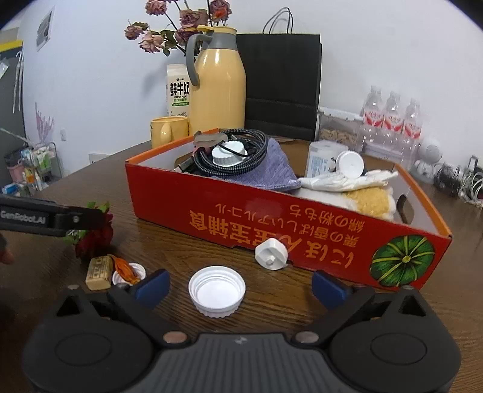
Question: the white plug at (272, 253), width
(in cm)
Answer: 2.8 cm

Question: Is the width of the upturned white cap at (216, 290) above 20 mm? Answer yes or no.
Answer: yes

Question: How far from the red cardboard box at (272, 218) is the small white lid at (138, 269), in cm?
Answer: 11.8 cm

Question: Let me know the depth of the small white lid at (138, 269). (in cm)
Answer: 16.9 cm

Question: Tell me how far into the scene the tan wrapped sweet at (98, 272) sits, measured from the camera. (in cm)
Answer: 15.7 cm

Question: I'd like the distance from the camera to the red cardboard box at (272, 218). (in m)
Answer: 0.175 m

